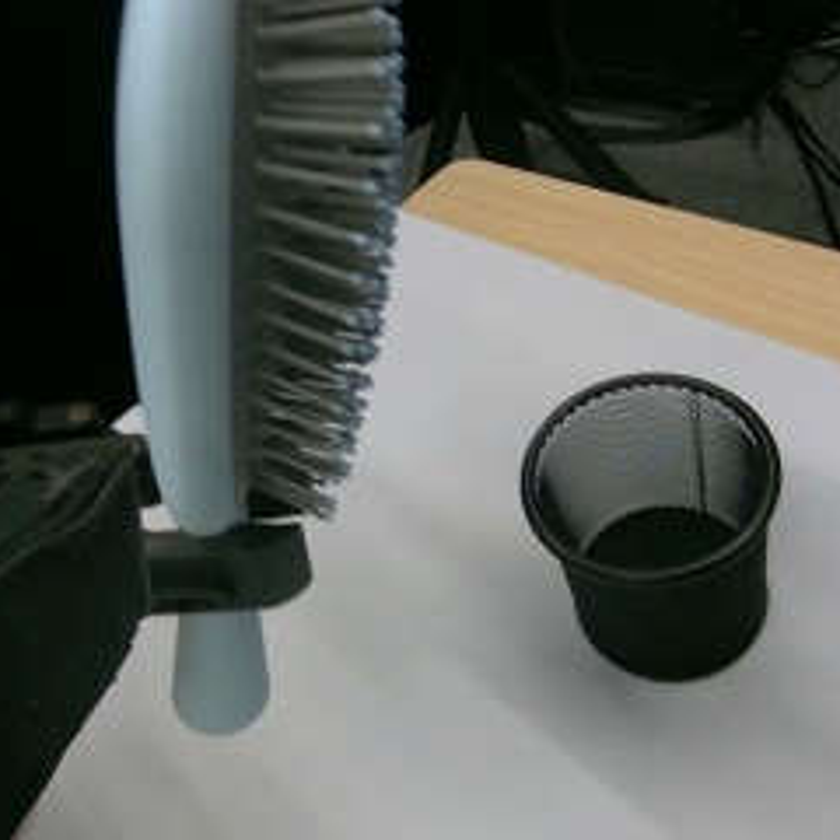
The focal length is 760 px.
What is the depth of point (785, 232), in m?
1.368
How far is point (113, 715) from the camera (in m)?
0.387
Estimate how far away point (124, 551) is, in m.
0.080
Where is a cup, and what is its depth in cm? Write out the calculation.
Position in the image: (652, 453)
Edge pixels: (651, 376), (651, 677)
Size in the image = 677 - 376 = 301 px
Physical size: about 12.4 cm
Distance from the camera = focal length * physical size / size in the image = 760 * 12.4 / 301 = 31.3 cm
